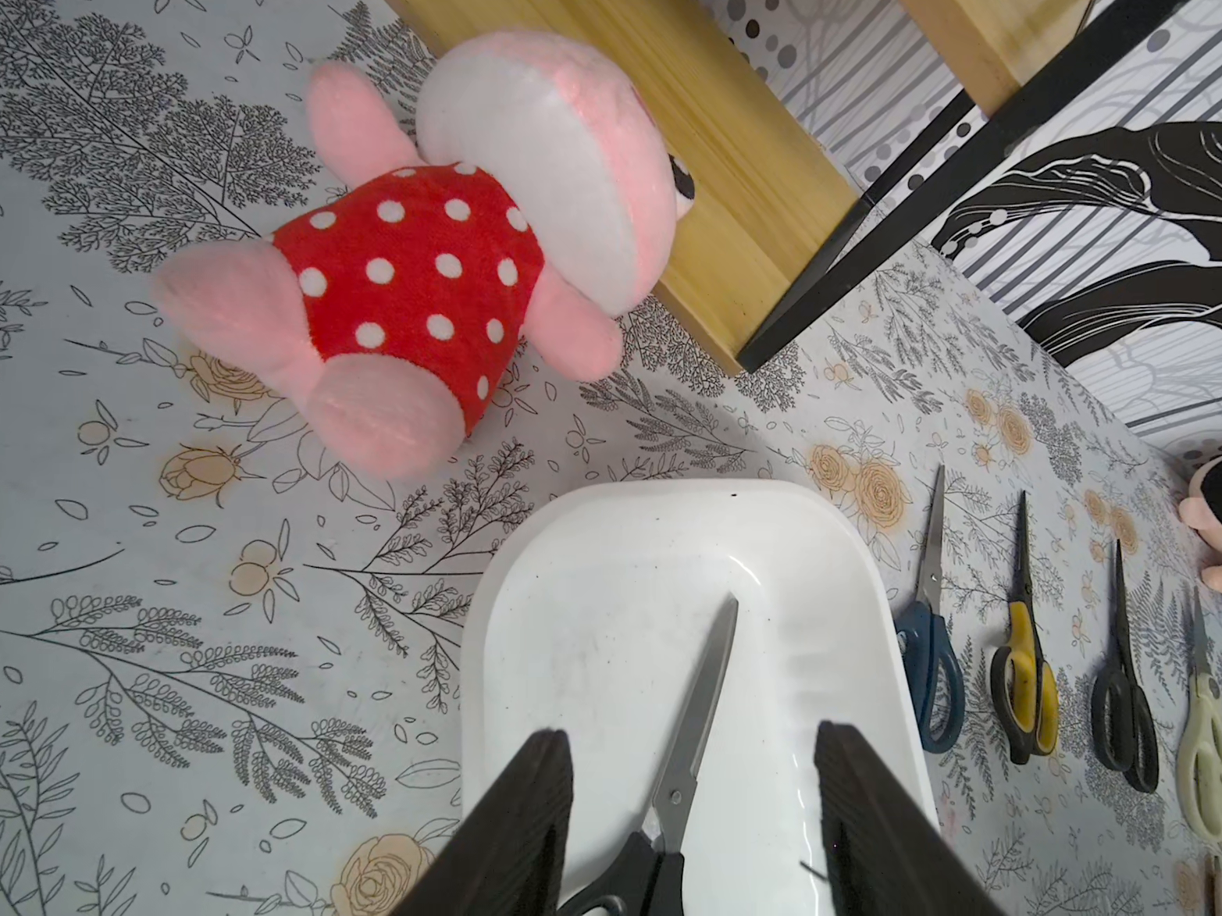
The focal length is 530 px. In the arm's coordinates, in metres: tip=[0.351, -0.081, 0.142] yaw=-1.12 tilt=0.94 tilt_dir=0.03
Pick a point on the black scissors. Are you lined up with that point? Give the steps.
Black scissors: pixel (637, 888)
Going straight down, the gripper lands at: (524, 706)
Offset right in the image ≈ 0.045 m
Offset up in the image ≈ -0.058 m
Image right, in the arm's axes = (cos(yaw), sin(yaw)) = (cos(-1.12), sin(-1.12)) = (0.436, -0.900)
Image up, in the arm's axes = (-sin(yaw), cos(yaw)) = (0.900, 0.436)
Move = offset right · image right + offset up · image up = 0.045 · (0.436, -0.900) + (-0.058) · (0.900, 0.436) = (-0.033, -0.066) m
Target = tip + move = (0.351, -0.081) + (-0.033, -0.066) = (0.318, -0.147) m
Distance to move = √((-0.033)² + (-0.066)²) = 0.074 m
Lined up (within 0.02 m)? 0.074 ≥ 0.02, so no
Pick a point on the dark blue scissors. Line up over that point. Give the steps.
Dark blue scissors: pixel (923, 637)
Going straight down, the gripper lands at: (524, 706)
Offset right in the image ≈ 0.210 m
Offset up in the image ≈ 0.026 m
Image right, in the arm's axes = (cos(yaw), sin(yaw)) = (cos(-1.12), sin(-1.12)) = (0.436, -0.900)
Image up, in the arm's axes = (-sin(yaw), cos(yaw)) = (0.900, 0.436)
Move = offset right · image right + offset up · image up = 0.210 · (0.436, -0.900) + 0.026 · (0.900, 0.436) = (0.115, -0.178) m
Target = tip + move = (0.351, -0.081) + (0.115, -0.178) = (0.466, -0.259) m
Distance to move = √(0.115² + (-0.178)²) = 0.212 m
Already lined up (within 0.02 m)? 0.212 ≥ 0.02, so no
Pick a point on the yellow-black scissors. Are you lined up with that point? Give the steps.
Yellow-black scissors: pixel (1022, 679)
Going straight down, the gripper lands at: (524, 706)
Offset right in the image ≈ 0.296 m
Offset up in the image ≈ 0.003 m
Image right, in the arm's axes = (cos(yaw), sin(yaw)) = (cos(-1.12), sin(-1.12)) = (0.436, -0.900)
Image up, in the arm's axes = (-sin(yaw), cos(yaw)) = (0.900, 0.436)
Move = offset right · image right + offset up · image up = 0.296 · (0.436, -0.900) + 0.003 · (0.900, 0.436) = (0.132, -0.265) m
Target = tip + move = (0.351, -0.081) + (0.132, -0.265) = (0.483, -0.346) m
Distance to move = √(0.132² + (-0.265)²) = 0.296 m
Lined up (within 0.02 m)? 0.296 ≥ 0.02, so no
